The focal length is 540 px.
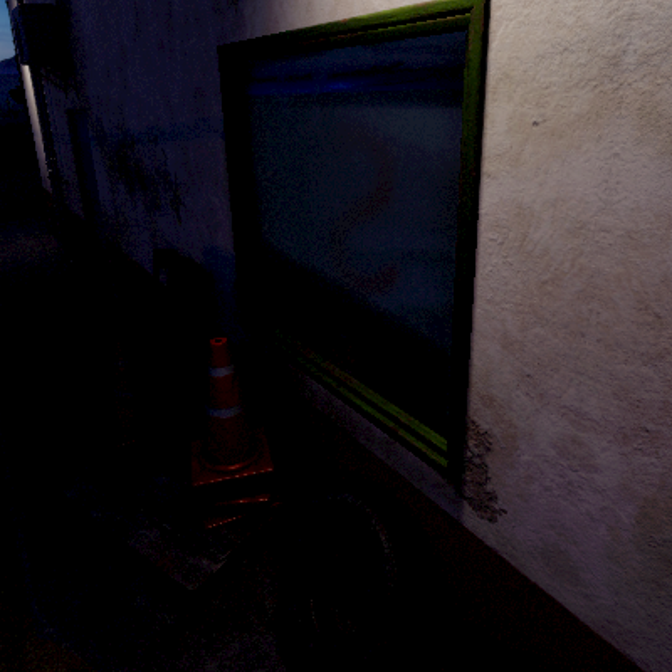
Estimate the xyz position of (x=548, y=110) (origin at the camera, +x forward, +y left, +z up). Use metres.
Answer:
(1.31, -0.54, 0.58)

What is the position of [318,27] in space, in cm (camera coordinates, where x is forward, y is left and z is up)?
(190, 7, 117)

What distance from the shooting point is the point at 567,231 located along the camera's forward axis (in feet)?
4.51

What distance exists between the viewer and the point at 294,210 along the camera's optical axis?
2.56 metres

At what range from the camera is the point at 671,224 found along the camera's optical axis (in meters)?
1.17

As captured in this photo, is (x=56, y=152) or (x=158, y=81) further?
(x=56, y=152)

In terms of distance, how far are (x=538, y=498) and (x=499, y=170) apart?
1.00 meters

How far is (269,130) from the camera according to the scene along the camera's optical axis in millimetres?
2547

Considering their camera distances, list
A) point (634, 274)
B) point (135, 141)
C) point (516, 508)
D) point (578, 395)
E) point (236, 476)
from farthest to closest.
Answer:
point (135, 141) > point (236, 476) > point (516, 508) > point (578, 395) > point (634, 274)

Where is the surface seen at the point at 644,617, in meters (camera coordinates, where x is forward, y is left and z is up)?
(1.54, -0.81, -0.73)

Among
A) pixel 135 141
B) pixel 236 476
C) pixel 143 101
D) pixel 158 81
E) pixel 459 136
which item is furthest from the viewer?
pixel 135 141

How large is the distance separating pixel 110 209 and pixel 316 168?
13.2ft

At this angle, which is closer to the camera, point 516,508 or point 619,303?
point 619,303

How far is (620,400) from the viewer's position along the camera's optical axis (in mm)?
1401

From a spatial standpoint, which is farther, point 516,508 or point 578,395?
point 516,508

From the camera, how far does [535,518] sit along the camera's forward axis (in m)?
1.76

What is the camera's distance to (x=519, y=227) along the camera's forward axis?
1485 millimetres

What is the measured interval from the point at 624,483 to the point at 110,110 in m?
4.89

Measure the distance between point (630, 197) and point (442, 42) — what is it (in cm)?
77

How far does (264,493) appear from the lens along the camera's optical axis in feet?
9.80

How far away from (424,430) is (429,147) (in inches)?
42.2

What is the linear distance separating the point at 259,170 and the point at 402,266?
1146mm

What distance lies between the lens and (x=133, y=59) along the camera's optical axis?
3.78 metres
